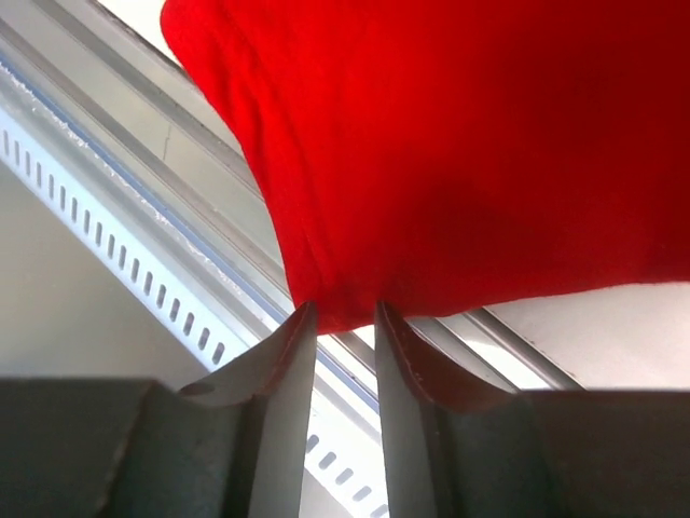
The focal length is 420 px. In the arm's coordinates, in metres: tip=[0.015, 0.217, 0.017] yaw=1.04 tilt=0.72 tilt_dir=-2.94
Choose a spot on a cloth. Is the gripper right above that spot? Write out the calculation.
Cloth: at (456, 155)
Spot straight below the gripper: (354, 304)
Offset right in the image ~ 0.033 m
Offset up in the image ~ 0.056 m
Image right, in the arm's axes = (cos(yaw), sin(yaw)) = (cos(1.04), sin(1.04)) = (0.506, 0.862)
Image up, in the arm's axes = (-sin(yaw), cos(yaw)) = (-0.862, 0.506)
Move = offset right * image right + offset up * image up = 0.033 * (0.506, 0.862) + 0.056 * (-0.862, 0.506) = (-0.032, 0.057) m
Target = tip + move = (0.015, 0.217) + (-0.032, 0.057) = (-0.017, 0.274) m
Distance to move = sqrt((-0.032)**2 + 0.057**2) = 0.065 m
Lined up (within 0.02 m)? 0.065 >= 0.02, so no
